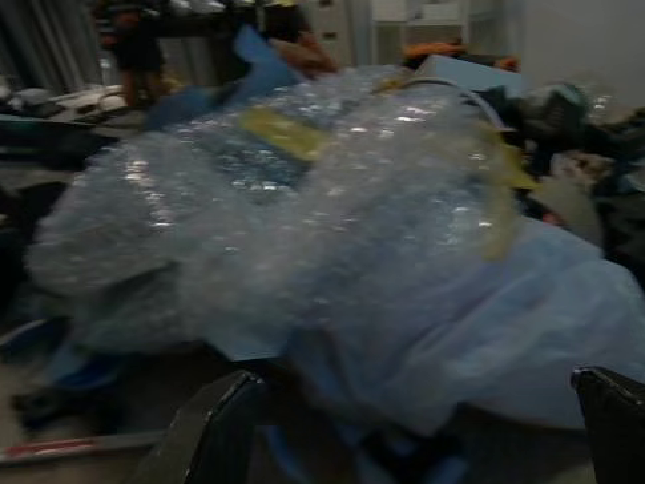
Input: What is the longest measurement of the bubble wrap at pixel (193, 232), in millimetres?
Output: 188
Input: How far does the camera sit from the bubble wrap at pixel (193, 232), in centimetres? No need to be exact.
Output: 19
